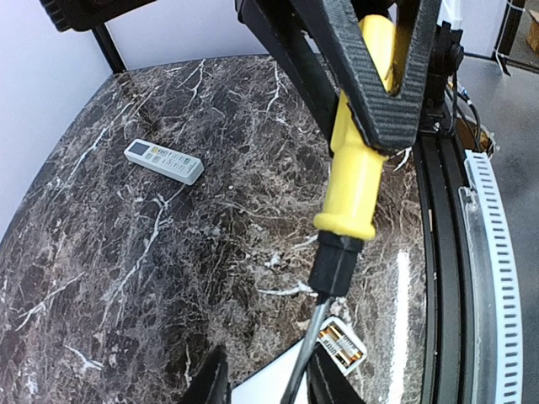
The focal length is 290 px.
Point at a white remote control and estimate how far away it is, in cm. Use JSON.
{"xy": [182, 167], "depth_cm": 38.3}
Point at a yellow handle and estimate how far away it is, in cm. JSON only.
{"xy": [347, 215], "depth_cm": 7.6}
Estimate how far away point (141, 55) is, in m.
0.705
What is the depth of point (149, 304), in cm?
30.3
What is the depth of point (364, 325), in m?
0.257
